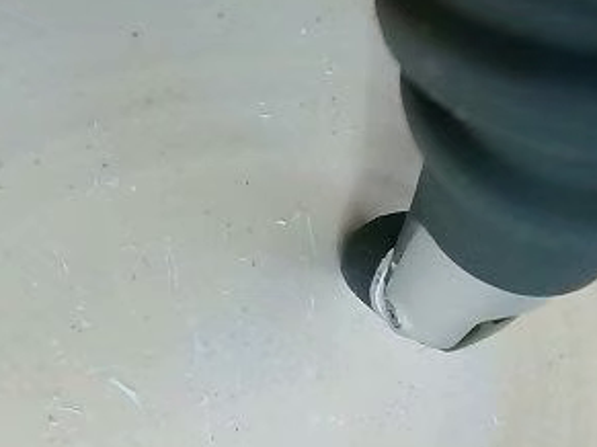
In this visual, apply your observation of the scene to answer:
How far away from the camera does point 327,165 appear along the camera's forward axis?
11.3cm

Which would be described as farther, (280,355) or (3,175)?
(280,355)

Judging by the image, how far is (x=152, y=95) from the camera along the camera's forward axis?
0.303 ft

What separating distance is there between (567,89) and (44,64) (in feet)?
0.20

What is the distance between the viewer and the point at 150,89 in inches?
3.60

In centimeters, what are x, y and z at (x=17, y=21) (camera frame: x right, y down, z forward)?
(-3.2, -2.3, 7.4)

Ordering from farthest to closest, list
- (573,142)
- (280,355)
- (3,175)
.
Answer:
1. (280,355)
2. (3,175)
3. (573,142)

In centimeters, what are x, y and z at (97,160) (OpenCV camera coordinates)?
(-3.1, -0.9, 9.6)

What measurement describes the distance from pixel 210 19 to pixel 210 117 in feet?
0.06

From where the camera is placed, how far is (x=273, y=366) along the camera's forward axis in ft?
0.42

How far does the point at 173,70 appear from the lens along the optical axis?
0.09 metres

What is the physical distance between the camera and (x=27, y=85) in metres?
0.08

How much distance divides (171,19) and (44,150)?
0.084 feet

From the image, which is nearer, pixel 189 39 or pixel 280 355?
pixel 189 39

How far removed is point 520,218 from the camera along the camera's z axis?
0.239ft

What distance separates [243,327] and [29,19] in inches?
2.72

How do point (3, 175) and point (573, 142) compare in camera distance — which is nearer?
point (573, 142)

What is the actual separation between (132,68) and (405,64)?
0.04 m

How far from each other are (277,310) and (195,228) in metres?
0.03

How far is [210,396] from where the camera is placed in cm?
12.6

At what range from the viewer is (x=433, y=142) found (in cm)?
7.5

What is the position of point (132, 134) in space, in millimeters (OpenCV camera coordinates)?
(-25, -13, 96)

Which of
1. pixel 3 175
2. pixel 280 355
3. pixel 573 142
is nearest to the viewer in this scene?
pixel 573 142
